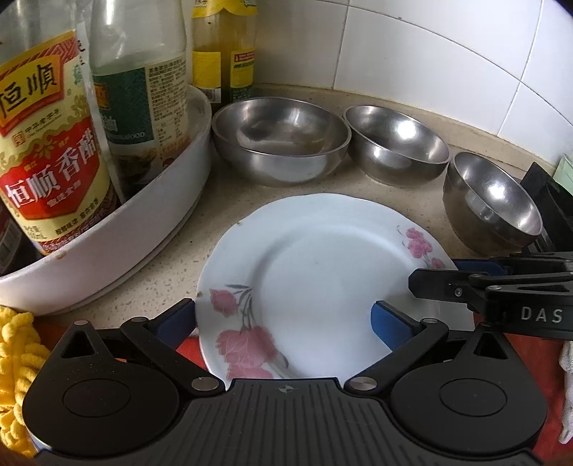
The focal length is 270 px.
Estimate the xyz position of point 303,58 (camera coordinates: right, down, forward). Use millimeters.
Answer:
(20, -228, 280)

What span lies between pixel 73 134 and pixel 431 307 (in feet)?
0.714

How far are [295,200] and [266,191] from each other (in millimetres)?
37

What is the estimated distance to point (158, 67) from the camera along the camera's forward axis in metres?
0.109

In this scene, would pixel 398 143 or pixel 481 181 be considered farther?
pixel 398 143

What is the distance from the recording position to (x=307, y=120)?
9.18 inches

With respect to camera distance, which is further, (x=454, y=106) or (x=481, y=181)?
(x=454, y=106)

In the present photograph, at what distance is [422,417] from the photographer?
1.76 inches

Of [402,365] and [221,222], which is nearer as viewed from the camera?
[402,365]

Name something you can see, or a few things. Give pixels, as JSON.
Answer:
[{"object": "vinegar bottle", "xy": [46, 157]}, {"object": "red cloth", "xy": [186, 351]}]

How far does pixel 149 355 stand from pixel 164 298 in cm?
9.1

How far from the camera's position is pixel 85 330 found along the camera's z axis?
7.4cm

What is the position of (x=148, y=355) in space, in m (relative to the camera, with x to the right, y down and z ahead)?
(-0.042, 0.034, 0.069)

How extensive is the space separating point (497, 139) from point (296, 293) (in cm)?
47.3

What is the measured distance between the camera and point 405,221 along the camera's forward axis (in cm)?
19.5

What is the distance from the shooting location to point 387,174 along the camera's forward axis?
0.728ft

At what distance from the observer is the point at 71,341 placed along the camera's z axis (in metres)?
0.066

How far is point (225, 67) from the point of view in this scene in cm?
21.4
